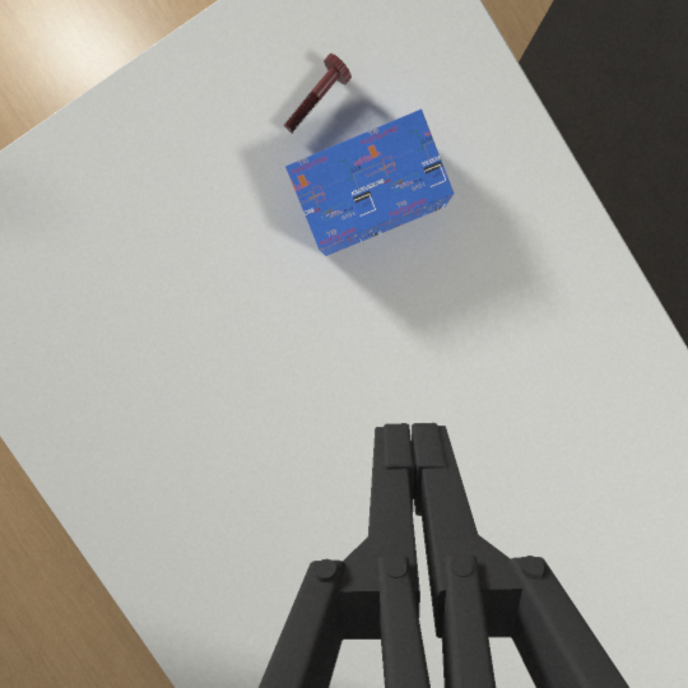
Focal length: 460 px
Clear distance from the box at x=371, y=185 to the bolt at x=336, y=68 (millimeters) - 34 mm
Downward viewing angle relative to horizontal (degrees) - 84 deg
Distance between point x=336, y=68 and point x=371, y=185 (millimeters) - 102 mm
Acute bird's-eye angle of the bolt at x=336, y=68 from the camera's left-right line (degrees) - 49 deg
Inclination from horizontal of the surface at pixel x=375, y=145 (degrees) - 0 deg
